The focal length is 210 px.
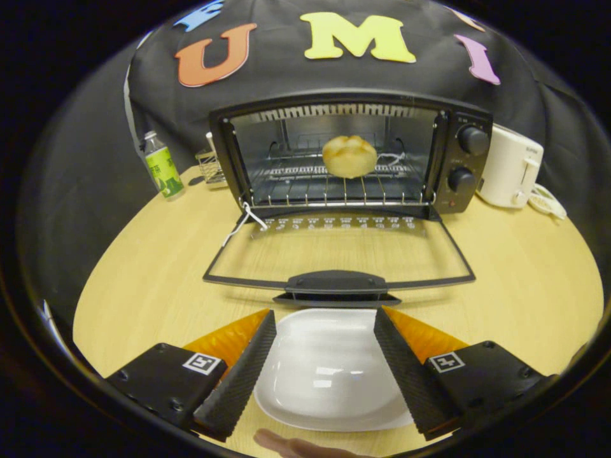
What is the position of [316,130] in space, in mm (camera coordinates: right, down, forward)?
(18, -229, 379)

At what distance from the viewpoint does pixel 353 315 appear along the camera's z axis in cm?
16.2

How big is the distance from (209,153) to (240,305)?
0.327 m

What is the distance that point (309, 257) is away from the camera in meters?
0.235

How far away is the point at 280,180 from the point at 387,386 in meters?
0.338

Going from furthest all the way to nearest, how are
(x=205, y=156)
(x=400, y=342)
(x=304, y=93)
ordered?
(x=205, y=156)
(x=304, y=93)
(x=400, y=342)

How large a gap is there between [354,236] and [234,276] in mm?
156

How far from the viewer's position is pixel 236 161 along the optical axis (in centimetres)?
23.4

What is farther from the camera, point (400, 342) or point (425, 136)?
point (425, 136)

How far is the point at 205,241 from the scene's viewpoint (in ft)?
0.953

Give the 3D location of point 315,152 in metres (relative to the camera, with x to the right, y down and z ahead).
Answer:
(0.017, -0.177, 0.394)

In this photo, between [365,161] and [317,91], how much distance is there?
0.349 ft

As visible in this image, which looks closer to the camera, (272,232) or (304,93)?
(304,93)

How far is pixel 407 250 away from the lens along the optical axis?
0.722 ft

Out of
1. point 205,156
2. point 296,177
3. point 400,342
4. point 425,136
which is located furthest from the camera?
point 205,156

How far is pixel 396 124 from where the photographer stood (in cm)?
30.7

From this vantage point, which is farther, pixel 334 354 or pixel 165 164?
pixel 165 164

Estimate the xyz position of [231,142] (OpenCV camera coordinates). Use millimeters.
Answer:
(-88, -115, 214)

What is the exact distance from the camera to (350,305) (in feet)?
0.516

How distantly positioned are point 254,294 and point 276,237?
3.82 inches

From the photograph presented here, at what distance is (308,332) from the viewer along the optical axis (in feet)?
0.518

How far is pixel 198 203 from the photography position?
0.393 m

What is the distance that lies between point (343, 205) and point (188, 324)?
0.794ft
